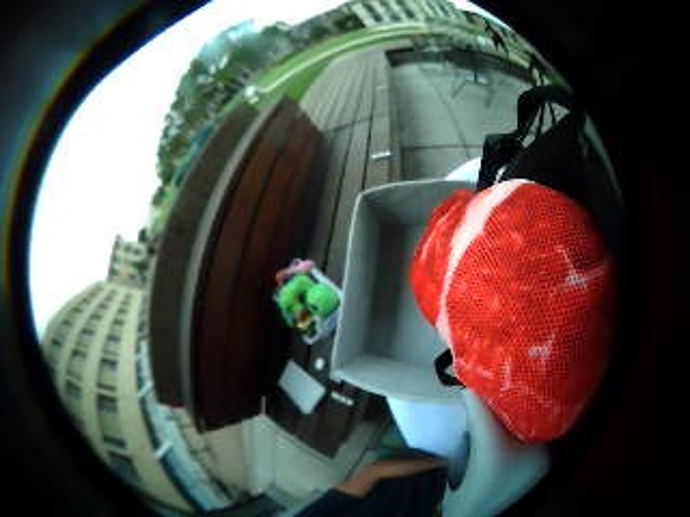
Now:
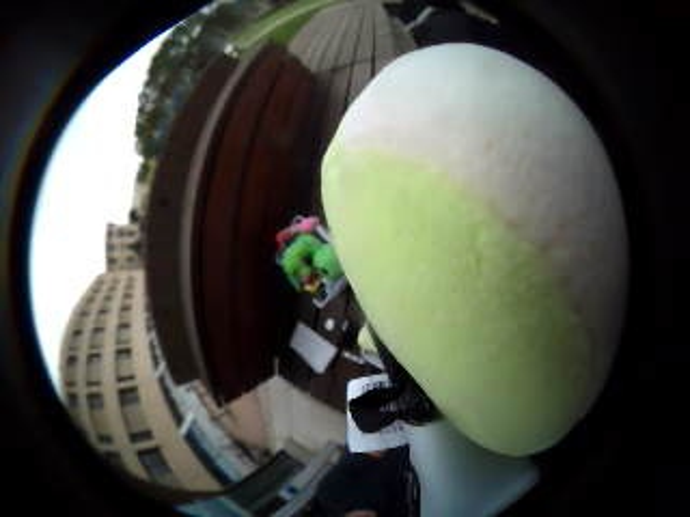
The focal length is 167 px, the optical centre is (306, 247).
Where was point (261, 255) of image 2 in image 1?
[260, 291]
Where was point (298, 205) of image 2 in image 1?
[298, 250]
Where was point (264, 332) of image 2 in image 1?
[254, 368]
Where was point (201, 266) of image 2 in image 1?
[204, 292]
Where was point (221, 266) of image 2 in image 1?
[221, 295]
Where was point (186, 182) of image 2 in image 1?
[202, 216]
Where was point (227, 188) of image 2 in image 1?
[237, 227]
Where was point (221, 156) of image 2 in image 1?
[235, 198]
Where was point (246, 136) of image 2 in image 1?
[259, 185]
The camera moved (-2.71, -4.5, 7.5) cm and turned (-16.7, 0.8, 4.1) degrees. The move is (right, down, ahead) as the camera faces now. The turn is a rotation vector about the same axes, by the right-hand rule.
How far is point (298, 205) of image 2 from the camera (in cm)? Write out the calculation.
Match in image 1: (298, 250)
Lens distortion: small
With the camera's turn undone = (298, 250) rotated by (16.7, -0.8, -4.1) degrees = (294, 201)
Disparity in x = 294 - 298 = -4 px, too small to triangulate
Estimated depth ≈ 93.7 cm
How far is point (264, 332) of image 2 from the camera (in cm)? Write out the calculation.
Match in image 1: (254, 368)
Lens distortion: too large to triangulate
Estimated depth ≈ 96.5 cm
